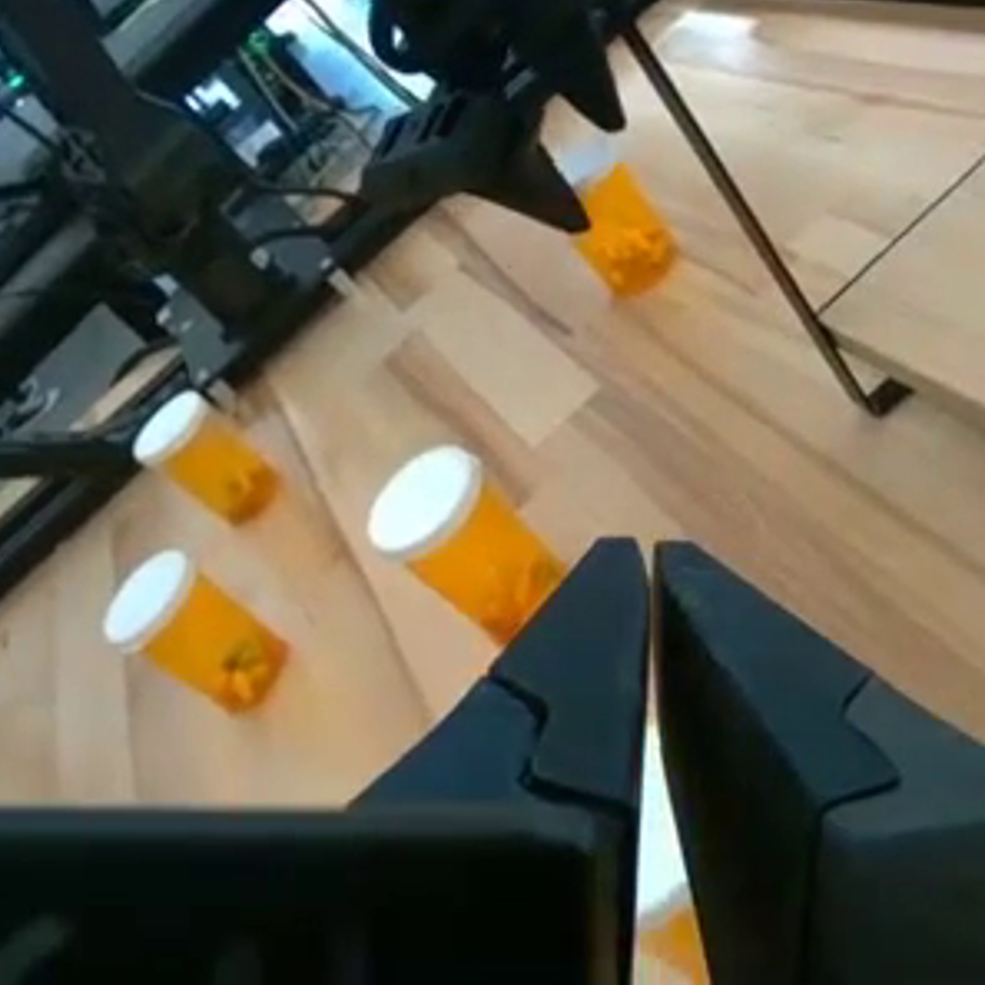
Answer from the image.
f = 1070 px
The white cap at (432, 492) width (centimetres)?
4.5 centimetres.
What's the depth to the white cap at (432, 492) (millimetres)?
368 millimetres.
